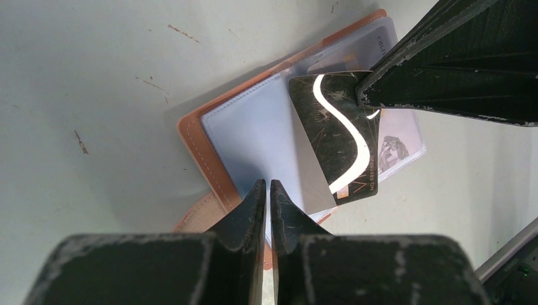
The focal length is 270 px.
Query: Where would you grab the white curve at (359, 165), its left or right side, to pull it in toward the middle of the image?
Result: left
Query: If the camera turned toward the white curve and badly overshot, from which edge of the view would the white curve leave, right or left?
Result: left
